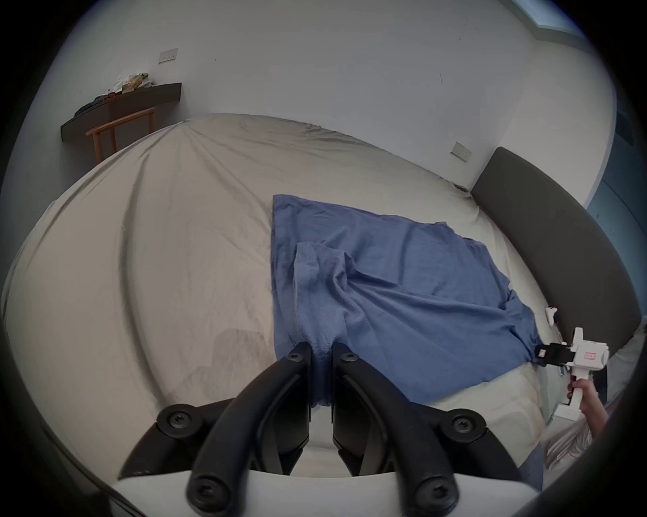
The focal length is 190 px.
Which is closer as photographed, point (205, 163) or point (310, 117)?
point (205, 163)

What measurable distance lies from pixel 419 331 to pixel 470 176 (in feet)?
4.973

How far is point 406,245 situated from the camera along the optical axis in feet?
1.190

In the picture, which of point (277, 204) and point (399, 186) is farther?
point (399, 186)

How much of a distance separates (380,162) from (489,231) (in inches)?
24.76

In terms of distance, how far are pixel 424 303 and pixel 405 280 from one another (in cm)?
5.1

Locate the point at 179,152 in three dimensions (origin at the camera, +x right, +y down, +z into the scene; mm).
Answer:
(-426, -316, 402)

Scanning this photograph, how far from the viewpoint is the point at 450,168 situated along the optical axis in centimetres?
109.9

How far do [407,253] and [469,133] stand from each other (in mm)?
1313

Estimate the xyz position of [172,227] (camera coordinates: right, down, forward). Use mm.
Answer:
(-232, -50, 232)

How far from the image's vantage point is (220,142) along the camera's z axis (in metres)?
0.499

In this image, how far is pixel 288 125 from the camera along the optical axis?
2.795ft

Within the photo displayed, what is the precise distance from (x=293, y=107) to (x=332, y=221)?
1.033 m

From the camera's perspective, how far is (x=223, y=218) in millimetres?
274

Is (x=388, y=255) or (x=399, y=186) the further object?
(x=399, y=186)

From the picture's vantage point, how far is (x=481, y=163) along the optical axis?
100.8cm

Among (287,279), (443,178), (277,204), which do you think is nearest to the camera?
(287,279)

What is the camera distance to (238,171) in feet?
1.279

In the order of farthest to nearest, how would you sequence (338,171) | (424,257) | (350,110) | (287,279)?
1. (350,110)
2. (338,171)
3. (424,257)
4. (287,279)

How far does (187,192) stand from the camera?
0.962 feet

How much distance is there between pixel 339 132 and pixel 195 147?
0.870 metres

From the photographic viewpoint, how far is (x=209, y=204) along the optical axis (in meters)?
0.288

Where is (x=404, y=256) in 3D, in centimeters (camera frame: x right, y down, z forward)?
(15.0, -0.5, 33.7)
